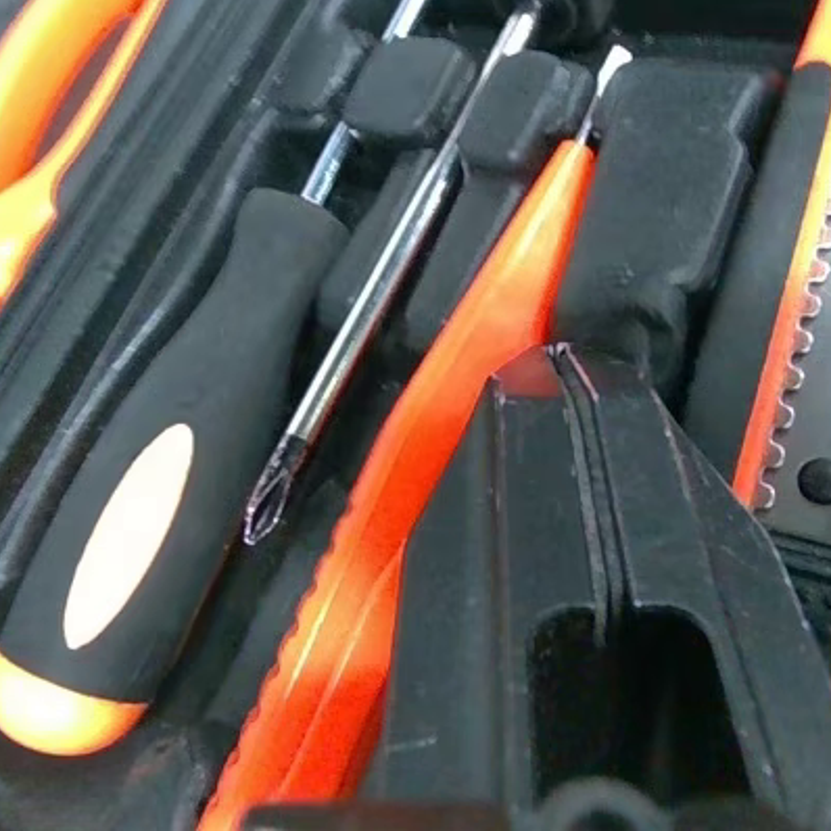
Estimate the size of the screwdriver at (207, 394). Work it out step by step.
Actual size ≈ 9.6 cm
Edge pixels: (36, 751), (336, 128)
Apparent size = sqrt((336 - 36)^2 + (751 - 128)^2) = 691 px
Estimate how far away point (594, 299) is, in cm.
10.2
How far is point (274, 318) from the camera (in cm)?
11.7
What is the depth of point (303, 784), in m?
0.085
